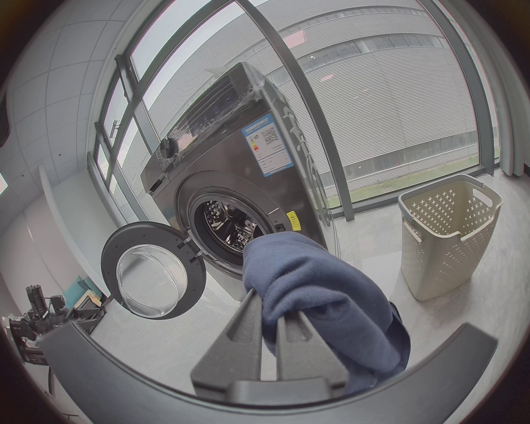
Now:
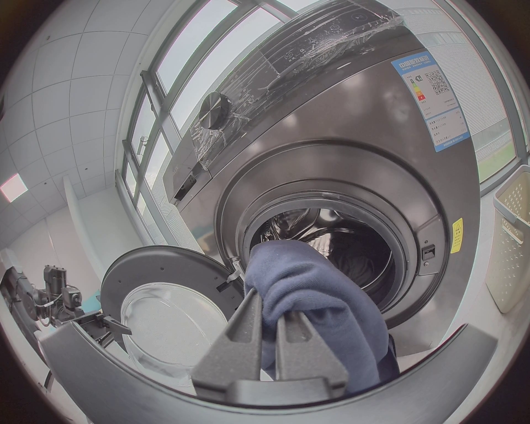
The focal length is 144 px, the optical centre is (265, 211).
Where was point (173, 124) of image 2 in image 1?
[144, 108]
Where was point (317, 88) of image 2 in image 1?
[209, 145]
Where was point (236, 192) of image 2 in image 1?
[183, 190]
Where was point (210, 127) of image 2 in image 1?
[166, 157]
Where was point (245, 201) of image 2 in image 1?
[188, 195]
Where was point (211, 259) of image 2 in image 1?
[173, 229]
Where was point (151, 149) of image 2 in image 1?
[123, 132]
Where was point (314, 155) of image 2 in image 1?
[212, 176]
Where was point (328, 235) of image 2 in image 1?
hidden
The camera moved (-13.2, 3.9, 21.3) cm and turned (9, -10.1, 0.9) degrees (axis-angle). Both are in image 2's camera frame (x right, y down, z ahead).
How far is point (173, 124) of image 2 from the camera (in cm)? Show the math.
Same point in image 1: (144, 108)
Lens distortion: too large to triangulate
Depth by eye ≈ 133.2 cm
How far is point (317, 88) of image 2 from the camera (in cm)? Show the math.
Same point in image 1: (209, 145)
Lens distortion: too large to triangulate
Depth by eye ≈ 12.5 cm
